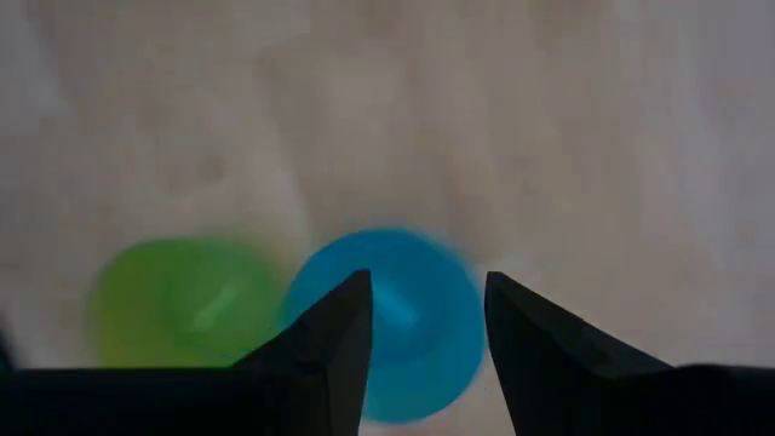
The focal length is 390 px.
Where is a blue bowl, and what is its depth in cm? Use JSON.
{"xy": [429, 319], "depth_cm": 27.3}
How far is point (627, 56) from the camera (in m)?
0.236
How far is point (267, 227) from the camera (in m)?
0.272
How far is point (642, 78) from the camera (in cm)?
23.7
